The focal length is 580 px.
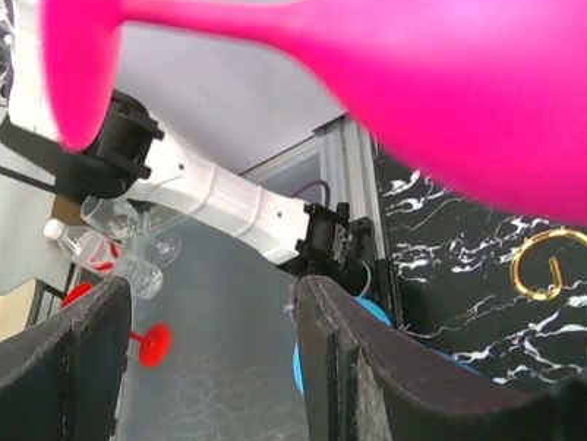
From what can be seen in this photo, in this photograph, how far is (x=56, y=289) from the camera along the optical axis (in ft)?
7.413

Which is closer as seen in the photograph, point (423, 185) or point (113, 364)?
point (113, 364)

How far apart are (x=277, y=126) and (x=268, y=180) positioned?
0.307 feet

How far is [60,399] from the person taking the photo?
0.301ft

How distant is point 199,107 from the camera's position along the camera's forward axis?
2.999 ft

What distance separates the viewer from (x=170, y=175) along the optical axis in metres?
0.562

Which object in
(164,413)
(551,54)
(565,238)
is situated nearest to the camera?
(551,54)

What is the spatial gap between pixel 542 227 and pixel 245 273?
0.435 m

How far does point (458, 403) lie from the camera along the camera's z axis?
0.222 feet

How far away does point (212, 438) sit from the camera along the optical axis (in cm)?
77.1

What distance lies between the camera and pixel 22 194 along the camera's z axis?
2.502 metres

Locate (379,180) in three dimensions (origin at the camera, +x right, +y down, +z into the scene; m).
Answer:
(0.119, -0.055, 0.817)

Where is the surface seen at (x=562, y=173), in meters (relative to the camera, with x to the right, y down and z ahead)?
(0.058, -0.010, 0.129)

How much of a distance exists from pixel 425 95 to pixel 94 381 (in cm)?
9.3

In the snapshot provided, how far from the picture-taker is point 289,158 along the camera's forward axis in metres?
0.973

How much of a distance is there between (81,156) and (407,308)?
407 mm

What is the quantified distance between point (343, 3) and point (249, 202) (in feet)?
1.565

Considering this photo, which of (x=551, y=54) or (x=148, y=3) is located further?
(x=148, y=3)

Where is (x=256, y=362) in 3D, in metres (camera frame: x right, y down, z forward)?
(-0.051, 0.195, 0.791)

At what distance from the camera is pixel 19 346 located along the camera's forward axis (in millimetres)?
93

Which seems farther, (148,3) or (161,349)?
(161,349)

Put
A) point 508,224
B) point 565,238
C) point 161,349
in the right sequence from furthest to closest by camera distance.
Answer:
point 161,349 → point 508,224 → point 565,238
